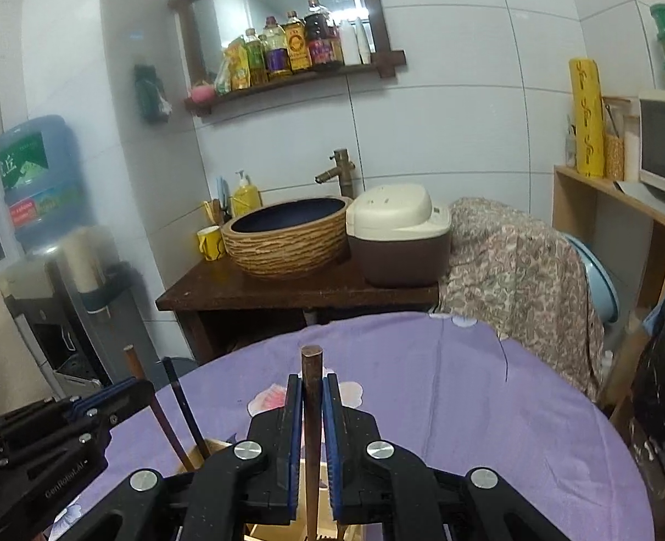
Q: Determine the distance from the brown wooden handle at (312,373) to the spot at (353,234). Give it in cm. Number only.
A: 62.3
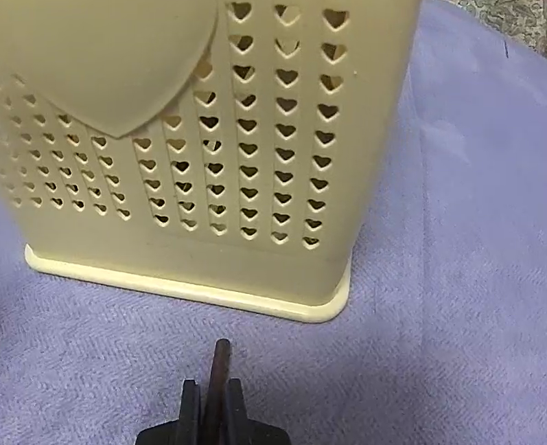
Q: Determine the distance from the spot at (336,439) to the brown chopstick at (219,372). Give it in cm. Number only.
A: 4.3
